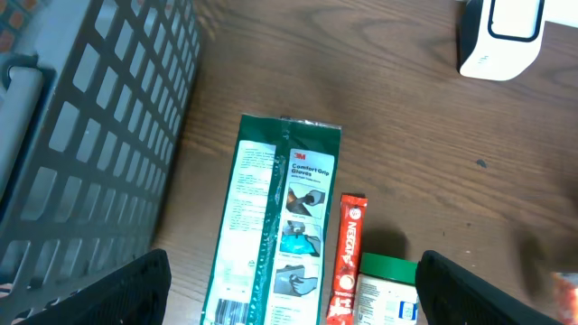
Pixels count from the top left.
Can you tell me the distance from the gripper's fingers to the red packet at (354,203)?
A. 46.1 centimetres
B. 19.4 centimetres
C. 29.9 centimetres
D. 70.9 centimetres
C
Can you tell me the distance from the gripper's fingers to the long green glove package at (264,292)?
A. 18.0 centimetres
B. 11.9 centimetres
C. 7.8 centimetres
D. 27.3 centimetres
D
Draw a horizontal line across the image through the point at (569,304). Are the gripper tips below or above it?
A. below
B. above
B
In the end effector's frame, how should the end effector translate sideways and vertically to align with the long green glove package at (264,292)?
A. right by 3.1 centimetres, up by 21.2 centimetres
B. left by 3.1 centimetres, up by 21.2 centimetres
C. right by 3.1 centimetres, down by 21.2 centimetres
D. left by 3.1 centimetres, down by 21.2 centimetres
D
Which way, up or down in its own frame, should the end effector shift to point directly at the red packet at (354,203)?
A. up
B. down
B
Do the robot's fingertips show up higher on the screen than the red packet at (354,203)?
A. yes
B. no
B
